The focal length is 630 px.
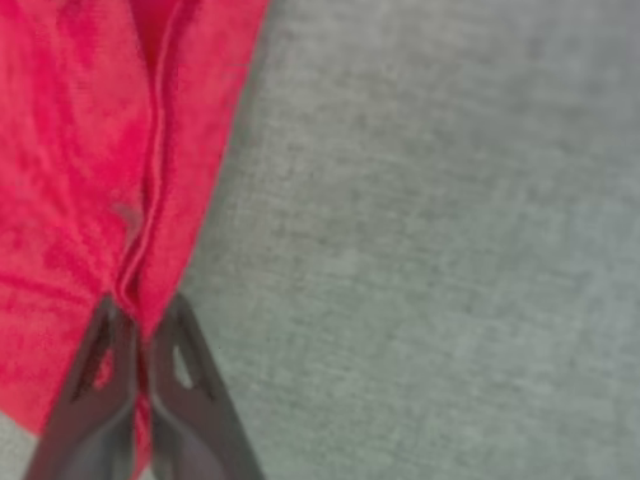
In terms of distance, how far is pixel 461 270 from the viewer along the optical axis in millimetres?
108

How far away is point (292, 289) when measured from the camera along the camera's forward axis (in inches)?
4.14

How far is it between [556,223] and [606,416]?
3.4 cm

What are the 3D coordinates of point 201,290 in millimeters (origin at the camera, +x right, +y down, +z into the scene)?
(-19, 8, 104)

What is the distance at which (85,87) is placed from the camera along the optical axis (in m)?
0.09

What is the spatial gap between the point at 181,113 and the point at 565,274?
0.06 meters

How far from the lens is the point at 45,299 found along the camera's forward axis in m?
0.10

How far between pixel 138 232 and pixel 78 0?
36 mm

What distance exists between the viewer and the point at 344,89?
100 millimetres

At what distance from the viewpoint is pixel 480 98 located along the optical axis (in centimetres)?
10.3

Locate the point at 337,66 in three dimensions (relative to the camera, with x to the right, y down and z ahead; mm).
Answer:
(2, -26, 100)

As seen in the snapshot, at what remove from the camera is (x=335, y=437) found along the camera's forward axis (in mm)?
113

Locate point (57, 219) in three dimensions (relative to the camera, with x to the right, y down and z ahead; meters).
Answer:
(-0.042, -0.004, 0.095)

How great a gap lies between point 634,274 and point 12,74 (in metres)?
0.10

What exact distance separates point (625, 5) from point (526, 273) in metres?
0.04

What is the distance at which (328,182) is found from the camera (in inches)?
4.03

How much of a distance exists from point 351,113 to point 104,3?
0.134 ft

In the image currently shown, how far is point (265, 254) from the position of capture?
4.07 inches
